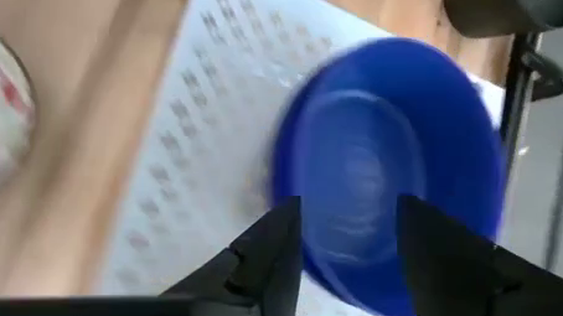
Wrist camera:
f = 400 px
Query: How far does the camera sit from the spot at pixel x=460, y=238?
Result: 74 mm.
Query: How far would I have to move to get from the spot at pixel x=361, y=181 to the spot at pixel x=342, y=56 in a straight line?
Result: 78 mm.
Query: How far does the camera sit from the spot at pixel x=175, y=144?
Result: 199 mm.
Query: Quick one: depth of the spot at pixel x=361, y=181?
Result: 220 mm.
